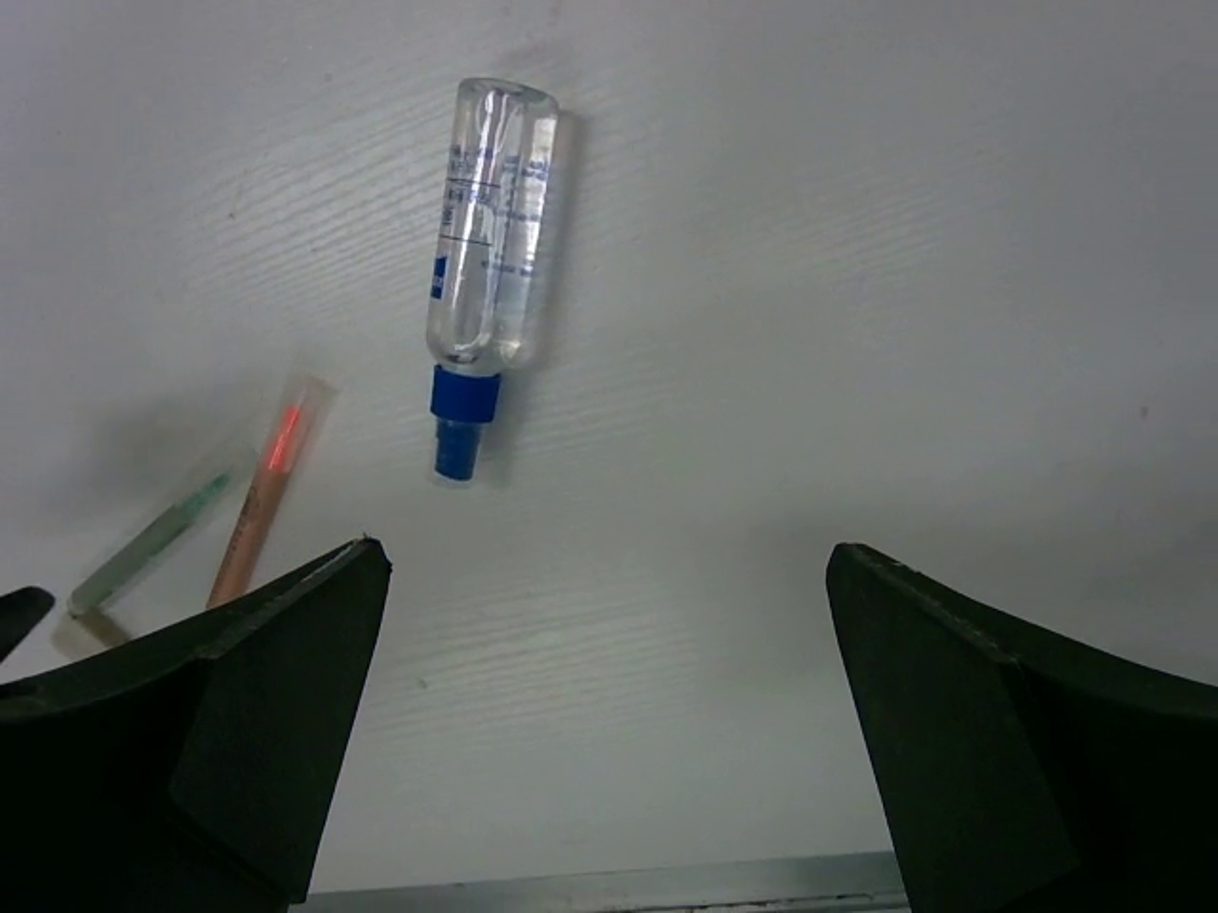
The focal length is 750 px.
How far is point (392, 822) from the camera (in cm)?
31.9
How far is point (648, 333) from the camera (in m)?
0.25
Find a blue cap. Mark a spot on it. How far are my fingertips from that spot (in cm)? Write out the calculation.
Where the fingertips would meet: pixel (602, 558), depth ≈ 14.9 cm
Blue cap: pixel (465, 396), depth ≈ 24.7 cm
Forward = object depth - fingertip depth = 24.7 - 14.9 = 9.8 cm
Right of the fingertips ≈ -4.5 cm
Down from the fingertips ≈ -3.9 cm
Distance = √(forward² + right² + down²) = √(9.8² + (-4.5)² + (-3.9)²) = 11.5 cm
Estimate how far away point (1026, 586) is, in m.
0.24
